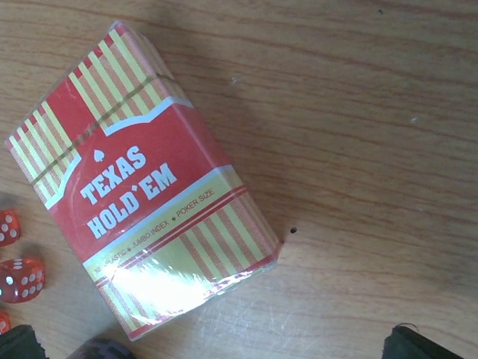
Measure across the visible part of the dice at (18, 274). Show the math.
Actual size: about 1.9 cm
Endpoints: (18, 259), (18, 302)
Apparent size = 302 - 259 = 43 px
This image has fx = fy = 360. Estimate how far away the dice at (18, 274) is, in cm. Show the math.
Depth = focal length * actual size / apparent size = 360 * 1.9 / 43 = 15.9 cm
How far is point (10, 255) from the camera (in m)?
0.17
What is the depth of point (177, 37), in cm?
12.6
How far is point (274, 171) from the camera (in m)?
0.12
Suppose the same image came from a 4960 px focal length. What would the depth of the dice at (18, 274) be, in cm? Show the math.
Depth = focal length * actual size / apparent size = 4960 * 1.9 / 43 = 219.2 cm
